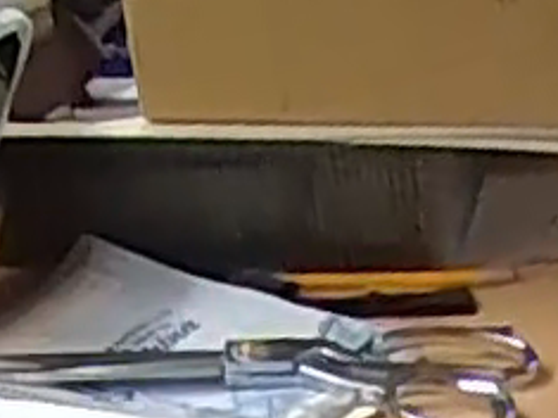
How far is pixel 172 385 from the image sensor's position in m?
0.62

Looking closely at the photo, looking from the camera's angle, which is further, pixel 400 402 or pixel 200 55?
pixel 200 55

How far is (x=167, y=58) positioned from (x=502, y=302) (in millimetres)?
201

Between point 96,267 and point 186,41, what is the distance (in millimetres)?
131

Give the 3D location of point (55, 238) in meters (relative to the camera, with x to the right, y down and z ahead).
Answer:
(-0.116, 0.015, 0.739)

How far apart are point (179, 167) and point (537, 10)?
18.3 centimetres

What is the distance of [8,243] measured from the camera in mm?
740

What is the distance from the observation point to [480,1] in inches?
25.34

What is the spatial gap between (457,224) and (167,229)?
15.4cm

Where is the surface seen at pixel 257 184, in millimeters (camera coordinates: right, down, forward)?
(-11, -12, 718)

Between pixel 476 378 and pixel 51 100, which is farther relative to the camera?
pixel 51 100

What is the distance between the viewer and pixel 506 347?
64.2 cm

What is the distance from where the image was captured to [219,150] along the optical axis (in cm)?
69.7

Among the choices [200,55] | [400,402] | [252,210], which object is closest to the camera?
[400,402]

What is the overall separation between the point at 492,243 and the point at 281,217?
0.15 m

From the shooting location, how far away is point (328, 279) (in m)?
0.73

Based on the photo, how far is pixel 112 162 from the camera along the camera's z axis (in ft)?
2.29

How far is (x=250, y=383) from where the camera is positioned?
2.048ft

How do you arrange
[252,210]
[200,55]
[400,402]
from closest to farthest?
[400,402] → [200,55] → [252,210]

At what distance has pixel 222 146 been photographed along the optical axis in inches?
27.25

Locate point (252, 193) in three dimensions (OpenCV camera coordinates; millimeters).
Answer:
(-13, -8, 724)

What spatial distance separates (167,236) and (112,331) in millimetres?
77

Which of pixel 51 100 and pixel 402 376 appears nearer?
pixel 402 376
